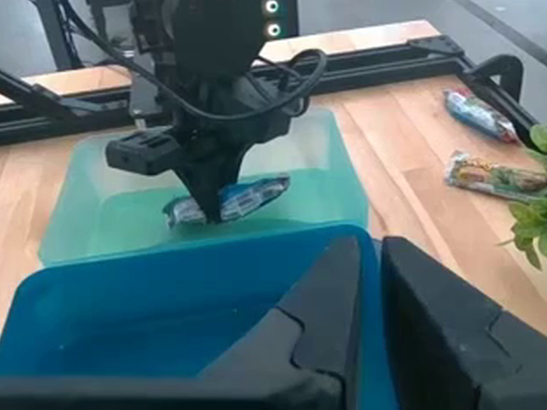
**Question:** Determine whether point [58, 21] is positioned at a distance of less than 90 centimeters from the camera.
[A] No
[B] Yes
**Answer:** A

**Question:** is point [92, 402] nearer to camera compared to point [395, 18]
[A] No
[B] Yes
**Answer:** B

**Question:** Give me the depth of point [162, 274].
[A] 89.7 centimeters
[B] 184.4 centimeters
[C] 378.7 centimeters
[D] 43.7 centimeters
**Answer:** D

**Question:** How much distance separates the camera from point [479, 41]?
[A] 278.0 centimeters
[B] 156.1 centimeters
[C] 881.5 centimeters
[D] 495.0 centimeters
**Answer:** A

**Question:** How much farther off is point [83, 375] than point [444, 286]?
[A] 16.4 centimeters
[B] 77.0 centimeters
[C] 166.6 centimeters
[D] 35.6 centimeters
**Answer:** D

